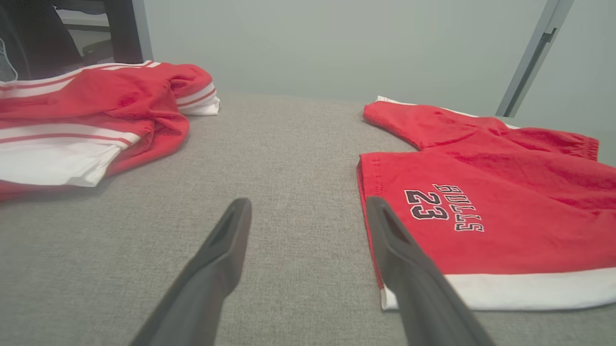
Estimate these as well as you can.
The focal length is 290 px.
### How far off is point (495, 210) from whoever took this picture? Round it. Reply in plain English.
The depth is 10 inches.

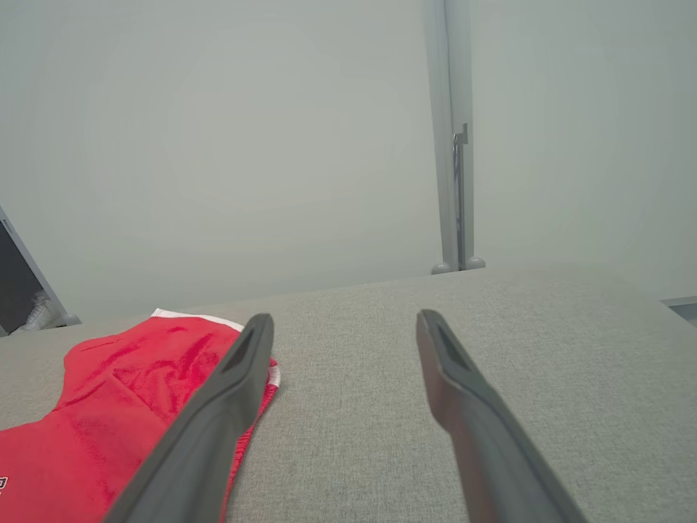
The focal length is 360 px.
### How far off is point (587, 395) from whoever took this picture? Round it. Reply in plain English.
The depth is 10 inches.

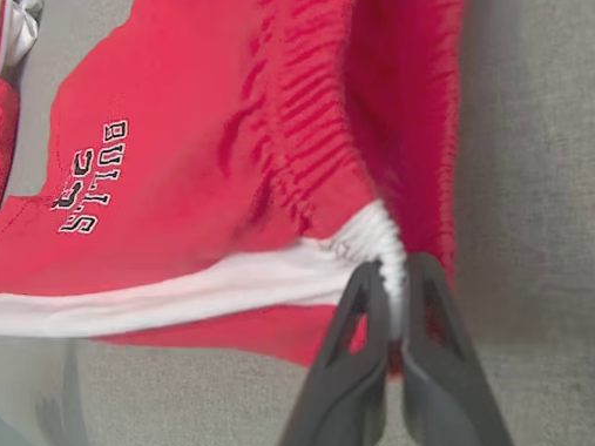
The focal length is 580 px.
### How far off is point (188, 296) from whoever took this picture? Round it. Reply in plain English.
The depth is 7 inches.

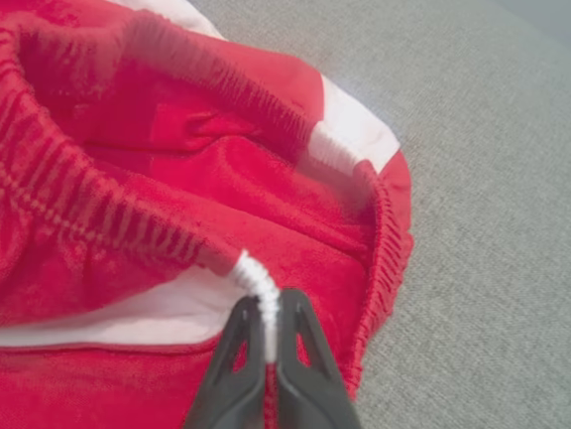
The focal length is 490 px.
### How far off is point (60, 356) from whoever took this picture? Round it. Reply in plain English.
The depth is 5 inches.

